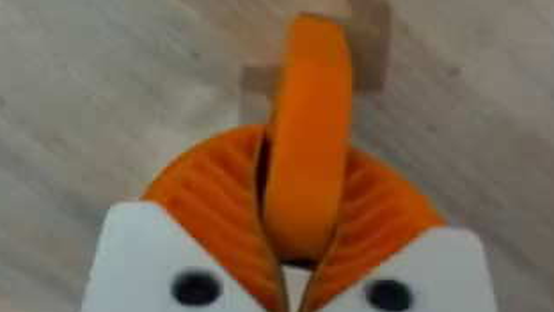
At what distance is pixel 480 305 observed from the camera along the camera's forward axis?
5.99 inches

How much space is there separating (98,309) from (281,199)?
5.9 centimetres

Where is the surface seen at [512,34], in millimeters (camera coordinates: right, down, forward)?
(81, -42, 221)

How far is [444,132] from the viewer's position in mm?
241

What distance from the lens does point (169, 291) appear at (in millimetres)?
144

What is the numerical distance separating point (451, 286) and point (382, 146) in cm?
9.5

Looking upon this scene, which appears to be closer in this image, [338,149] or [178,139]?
[338,149]

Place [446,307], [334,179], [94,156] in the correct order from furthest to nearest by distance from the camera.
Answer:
[94,156] → [334,179] → [446,307]

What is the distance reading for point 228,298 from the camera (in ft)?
0.470

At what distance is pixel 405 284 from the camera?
0.524 feet

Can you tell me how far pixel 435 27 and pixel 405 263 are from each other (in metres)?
0.095

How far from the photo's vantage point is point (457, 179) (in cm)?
24.9

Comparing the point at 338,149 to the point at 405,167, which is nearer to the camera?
the point at 338,149

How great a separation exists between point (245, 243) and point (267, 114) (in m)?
0.090

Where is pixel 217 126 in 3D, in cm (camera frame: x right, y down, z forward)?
(-2.3, -1.2, 25.3)

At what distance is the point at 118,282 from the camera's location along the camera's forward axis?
0.144 metres

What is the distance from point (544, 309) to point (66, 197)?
0.670 ft

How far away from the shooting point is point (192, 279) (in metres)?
0.150

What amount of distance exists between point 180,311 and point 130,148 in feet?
0.440

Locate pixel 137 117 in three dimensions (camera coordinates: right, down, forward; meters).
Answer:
(-0.055, -0.015, 0.257)

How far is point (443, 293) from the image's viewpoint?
15.7cm

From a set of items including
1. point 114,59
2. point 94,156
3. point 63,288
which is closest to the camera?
point 114,59

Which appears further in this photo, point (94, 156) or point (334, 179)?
point (94, 156)
